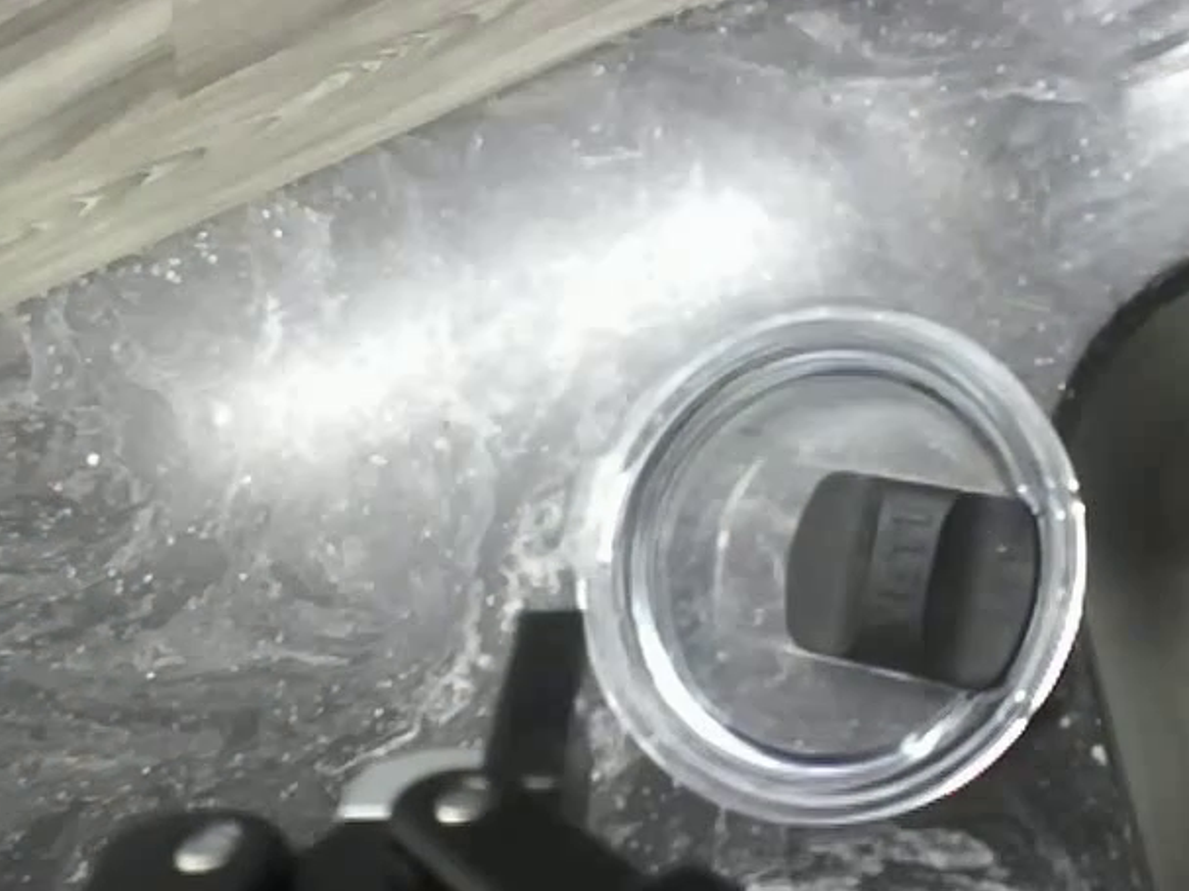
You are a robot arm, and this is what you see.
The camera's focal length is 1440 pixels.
- What would you say the width of the lid @ <723, 564> is, in cm?
- About 9.2 cm
- Can you tell how far the lid @ <723, 564> is from the camera, in cm?
- About 26.5 cm
